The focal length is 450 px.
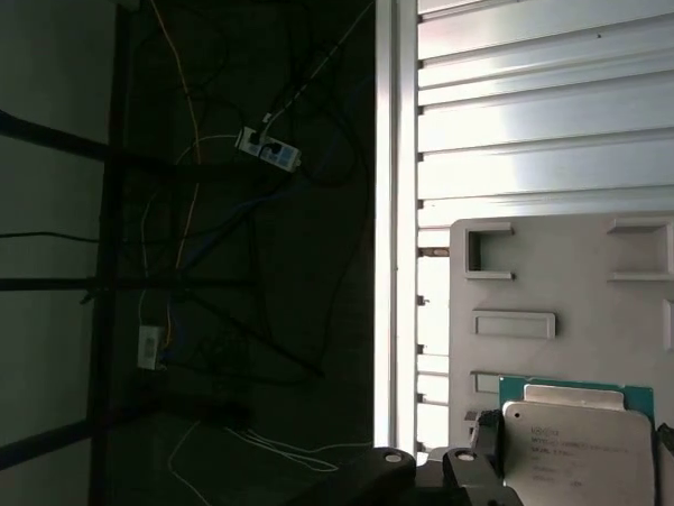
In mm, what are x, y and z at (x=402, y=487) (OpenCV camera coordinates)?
(15, 53, 100)

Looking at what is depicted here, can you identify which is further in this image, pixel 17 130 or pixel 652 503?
pixel 17 130

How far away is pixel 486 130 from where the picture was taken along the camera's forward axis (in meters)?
0.343

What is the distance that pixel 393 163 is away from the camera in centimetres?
36.7

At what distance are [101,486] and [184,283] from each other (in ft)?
3.068

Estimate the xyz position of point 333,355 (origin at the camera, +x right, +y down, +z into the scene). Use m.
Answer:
(-0.010, 0.299, 1.297)

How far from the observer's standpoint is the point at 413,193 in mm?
359

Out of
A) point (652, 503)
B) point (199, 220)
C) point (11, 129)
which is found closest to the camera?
point (652, 503)

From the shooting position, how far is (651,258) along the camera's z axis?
0.283 m

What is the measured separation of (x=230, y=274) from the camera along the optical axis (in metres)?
1.480

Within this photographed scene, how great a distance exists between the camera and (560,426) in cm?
12.5

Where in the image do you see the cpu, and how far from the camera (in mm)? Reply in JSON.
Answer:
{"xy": [579, 450], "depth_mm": 121}

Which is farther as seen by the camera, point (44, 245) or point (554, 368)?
point (44, 245)

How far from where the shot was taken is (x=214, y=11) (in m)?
1.616

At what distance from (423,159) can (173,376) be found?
144.4 centimetres

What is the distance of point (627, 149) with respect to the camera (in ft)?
0.994

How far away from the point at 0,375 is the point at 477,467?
1.643 metres

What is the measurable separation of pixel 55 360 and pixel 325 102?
1.245 m
